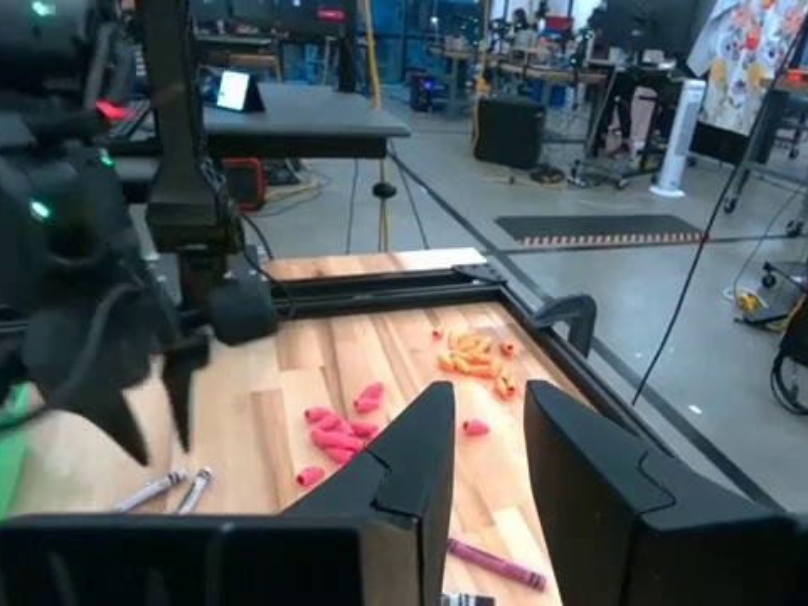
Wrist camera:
Prompt: what's the forward distance to the pinkish-red crayon from the fingertips along the tool axis
In cm, please. Answer in JSON.
Response: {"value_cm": 20.3}

Prompt: Please report the up or down distance, in the wrist camera image, between the gripper's pointing line and the pinkish-red crayon. In cm, please. Answer in JSON. Count up as positive.
Response: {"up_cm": -24.0}

